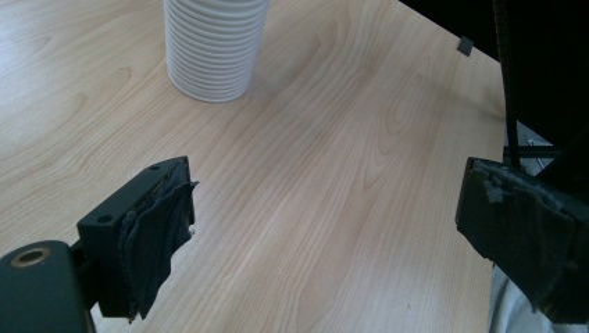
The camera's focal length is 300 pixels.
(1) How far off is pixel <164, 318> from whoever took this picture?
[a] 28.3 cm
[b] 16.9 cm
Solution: [b] 16.9 cm
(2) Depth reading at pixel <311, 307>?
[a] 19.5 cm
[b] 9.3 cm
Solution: [a] 19.5 cm
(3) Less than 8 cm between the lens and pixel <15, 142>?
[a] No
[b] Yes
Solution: [a] No
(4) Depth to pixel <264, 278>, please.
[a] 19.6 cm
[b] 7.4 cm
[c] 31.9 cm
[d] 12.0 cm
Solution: [a] 19.6 cm
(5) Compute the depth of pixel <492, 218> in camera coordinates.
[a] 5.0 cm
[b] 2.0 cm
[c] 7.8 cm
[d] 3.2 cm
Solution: [c] 7.8 cm
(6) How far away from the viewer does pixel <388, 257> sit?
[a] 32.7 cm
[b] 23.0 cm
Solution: [b] 23.0 cm
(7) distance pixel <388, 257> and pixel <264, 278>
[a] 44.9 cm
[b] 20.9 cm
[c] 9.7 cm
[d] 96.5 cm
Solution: [c] 9.7 cm
